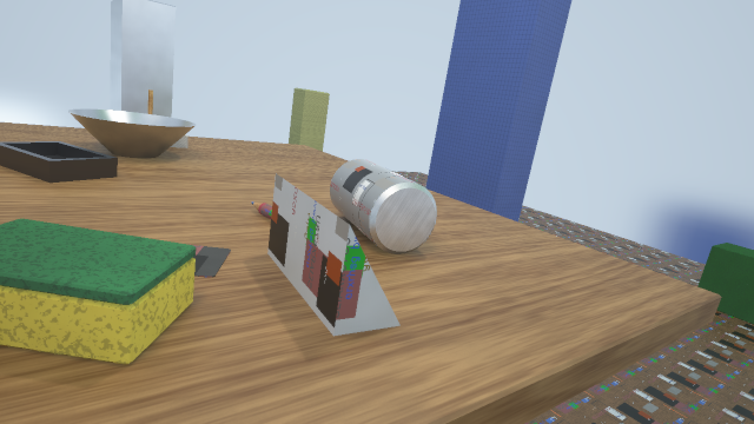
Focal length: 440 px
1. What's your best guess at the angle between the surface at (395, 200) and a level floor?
89°
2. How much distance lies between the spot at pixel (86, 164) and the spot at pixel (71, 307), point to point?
0.35 m
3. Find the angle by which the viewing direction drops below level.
14°
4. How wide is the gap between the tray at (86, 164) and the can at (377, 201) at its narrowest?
0.25 m
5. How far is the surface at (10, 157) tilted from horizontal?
90°
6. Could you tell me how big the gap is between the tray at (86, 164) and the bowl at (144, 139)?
0.04 m
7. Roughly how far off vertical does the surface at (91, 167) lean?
0°
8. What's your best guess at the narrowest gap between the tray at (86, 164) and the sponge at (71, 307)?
0.23 m
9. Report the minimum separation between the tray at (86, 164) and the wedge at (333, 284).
0.26 m
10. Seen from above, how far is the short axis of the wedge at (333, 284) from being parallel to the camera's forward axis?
60°
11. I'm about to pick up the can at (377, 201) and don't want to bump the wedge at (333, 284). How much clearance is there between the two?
0.04 m
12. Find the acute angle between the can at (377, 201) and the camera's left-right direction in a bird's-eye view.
67°
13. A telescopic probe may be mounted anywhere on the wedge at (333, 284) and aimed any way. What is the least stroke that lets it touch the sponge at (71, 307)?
0.06 m
